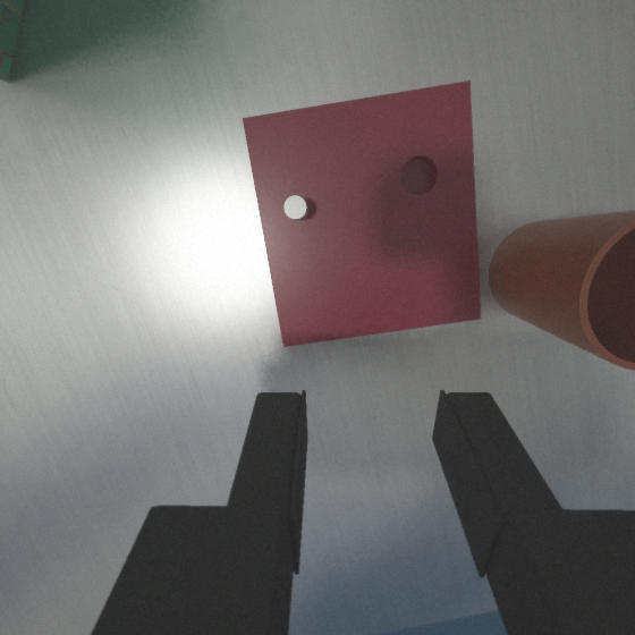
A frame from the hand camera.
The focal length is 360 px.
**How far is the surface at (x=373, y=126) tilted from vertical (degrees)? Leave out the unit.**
90

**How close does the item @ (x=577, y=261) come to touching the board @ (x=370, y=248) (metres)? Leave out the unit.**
0.006

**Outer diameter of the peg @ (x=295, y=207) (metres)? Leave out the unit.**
0.007

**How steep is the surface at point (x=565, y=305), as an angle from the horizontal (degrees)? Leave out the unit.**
88

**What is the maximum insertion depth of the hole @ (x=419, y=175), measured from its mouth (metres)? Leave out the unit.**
0.005

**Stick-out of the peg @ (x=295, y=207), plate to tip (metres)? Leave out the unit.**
0.012

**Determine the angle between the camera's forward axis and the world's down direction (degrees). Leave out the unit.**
13

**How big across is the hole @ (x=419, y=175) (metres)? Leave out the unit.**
0.012

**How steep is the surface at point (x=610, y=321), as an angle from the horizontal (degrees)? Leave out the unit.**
88

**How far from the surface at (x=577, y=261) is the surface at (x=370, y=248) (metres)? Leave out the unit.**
0.057

